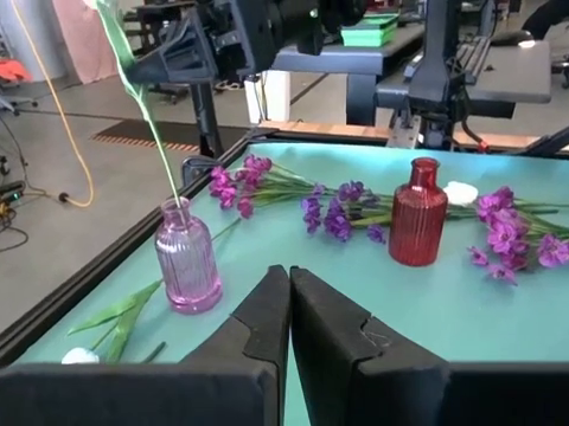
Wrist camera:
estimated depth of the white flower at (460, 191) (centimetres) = 55.0
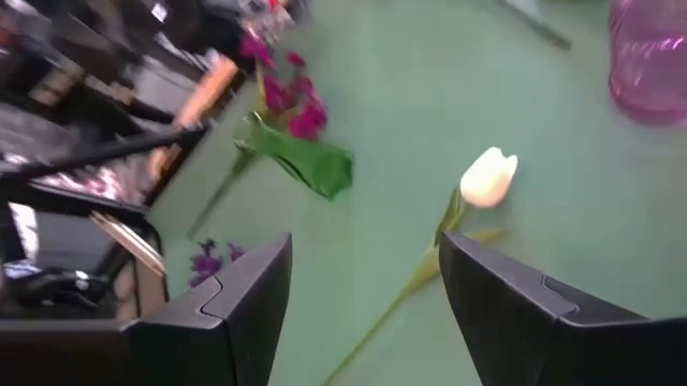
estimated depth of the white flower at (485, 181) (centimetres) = 26.7
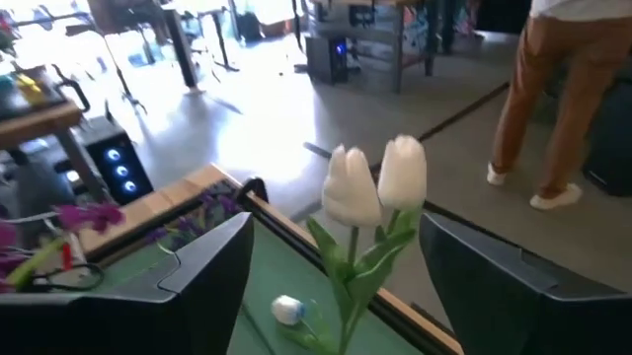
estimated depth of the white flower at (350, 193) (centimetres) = 16.5
